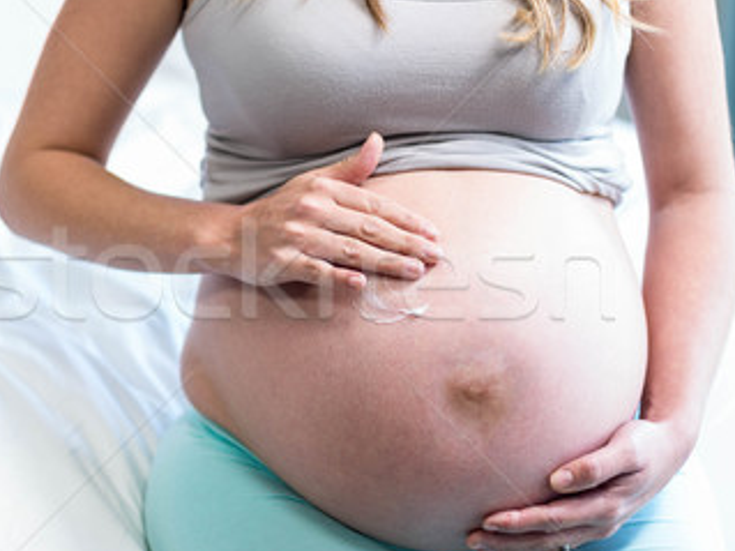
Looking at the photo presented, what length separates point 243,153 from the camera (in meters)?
0.90

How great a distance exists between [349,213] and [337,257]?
31mm

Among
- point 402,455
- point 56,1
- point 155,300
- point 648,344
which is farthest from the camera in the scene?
point 56,1

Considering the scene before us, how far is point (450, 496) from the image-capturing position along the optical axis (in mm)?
772

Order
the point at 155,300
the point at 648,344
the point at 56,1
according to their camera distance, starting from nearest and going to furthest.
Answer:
the point at 648,344 < the point at 155,300 < the point at 56,1

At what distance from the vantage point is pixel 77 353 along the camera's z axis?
41.6 inches

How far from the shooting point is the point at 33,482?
0.87 m

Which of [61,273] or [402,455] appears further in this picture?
[61,273]

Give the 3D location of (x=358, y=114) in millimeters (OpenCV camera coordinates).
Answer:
(-7, -120, 849)

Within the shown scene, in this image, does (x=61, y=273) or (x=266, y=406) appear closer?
(x=266, y=406)

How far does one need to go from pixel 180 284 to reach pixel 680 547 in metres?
0.65

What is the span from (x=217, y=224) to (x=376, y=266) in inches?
4.9

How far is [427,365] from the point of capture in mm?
787

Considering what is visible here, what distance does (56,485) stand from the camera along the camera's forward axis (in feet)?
2.89

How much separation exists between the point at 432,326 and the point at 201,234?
7.0 inches

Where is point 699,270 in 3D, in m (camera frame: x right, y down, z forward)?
(0.26, 0.00, 0.93)

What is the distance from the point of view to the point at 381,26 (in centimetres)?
83

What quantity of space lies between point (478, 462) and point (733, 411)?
37 cm

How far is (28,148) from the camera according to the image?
2.91ft

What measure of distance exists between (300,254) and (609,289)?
0.80 ft

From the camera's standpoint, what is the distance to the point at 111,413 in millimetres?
982

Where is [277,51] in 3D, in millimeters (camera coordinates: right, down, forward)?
(-65, -161, 822)
